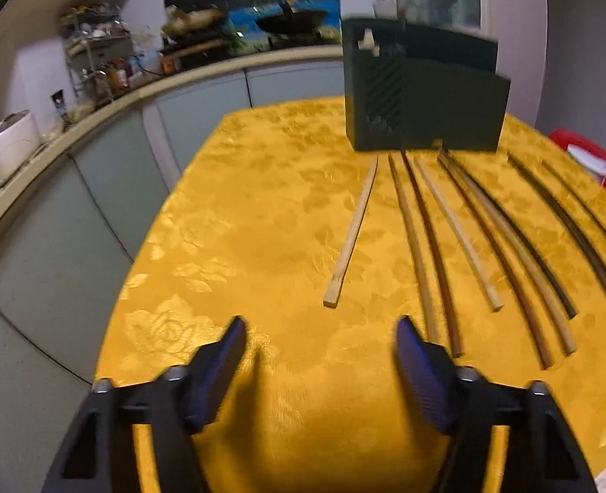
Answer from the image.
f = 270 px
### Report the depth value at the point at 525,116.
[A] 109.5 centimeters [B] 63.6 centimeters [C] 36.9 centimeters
B

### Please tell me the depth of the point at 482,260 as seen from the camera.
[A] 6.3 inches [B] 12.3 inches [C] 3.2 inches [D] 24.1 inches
A

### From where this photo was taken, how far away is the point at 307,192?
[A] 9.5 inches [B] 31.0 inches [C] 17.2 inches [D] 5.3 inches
A

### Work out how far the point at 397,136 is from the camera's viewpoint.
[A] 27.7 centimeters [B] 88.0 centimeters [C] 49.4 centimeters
A

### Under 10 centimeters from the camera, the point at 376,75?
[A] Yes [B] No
B

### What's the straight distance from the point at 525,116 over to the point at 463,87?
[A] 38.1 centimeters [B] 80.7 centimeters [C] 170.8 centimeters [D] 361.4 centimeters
B

